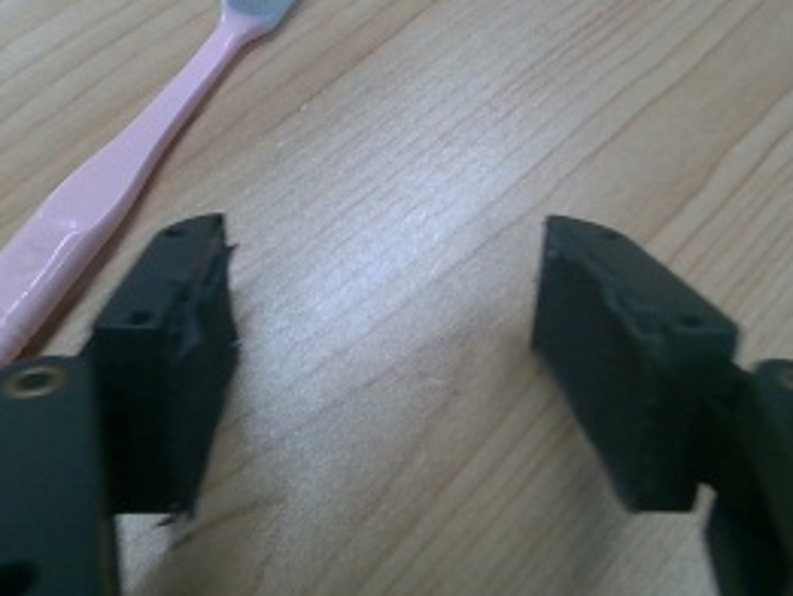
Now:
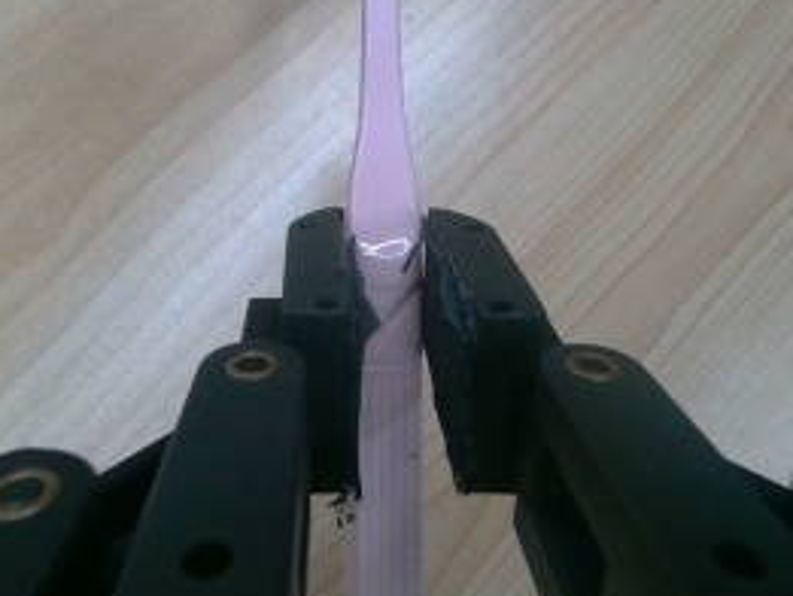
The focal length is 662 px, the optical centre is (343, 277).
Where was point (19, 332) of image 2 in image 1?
out of view
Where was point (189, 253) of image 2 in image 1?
[60, 62]
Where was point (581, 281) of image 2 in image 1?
[592, 111]
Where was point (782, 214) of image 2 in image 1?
out of view
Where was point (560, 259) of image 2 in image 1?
[561, 86]
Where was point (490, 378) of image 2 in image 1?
on the gripper
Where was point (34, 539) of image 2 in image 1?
on the gripper
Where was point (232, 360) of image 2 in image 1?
on the gripper
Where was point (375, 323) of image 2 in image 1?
moved
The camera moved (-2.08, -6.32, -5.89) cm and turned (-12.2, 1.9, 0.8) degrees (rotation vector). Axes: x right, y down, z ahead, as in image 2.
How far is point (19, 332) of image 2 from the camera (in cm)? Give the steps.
Same point in image 1: out of view, so can't triangulate
Depth ≈ 17.0 cm
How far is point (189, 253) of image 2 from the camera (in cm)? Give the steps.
Same point in image 1: (60, 62)
Lens distortion: small
Without the rotation = (60, 62) rotated by (12.2, -1.9, -0.8) degrees = (-1, -108)
Shift in y = -108 - 253 = -361 px
Pixels from centre = -108 - 277 = -385 px
Depth = (focal length · move down - pixels from centre · move ahead) / shift = (662 · (-6.32) - (-385) · (-5.89)) / (-361) = (-4183.84 - 2267.65) / (-361) = -6451.49 / (-361) = 17.9 cm
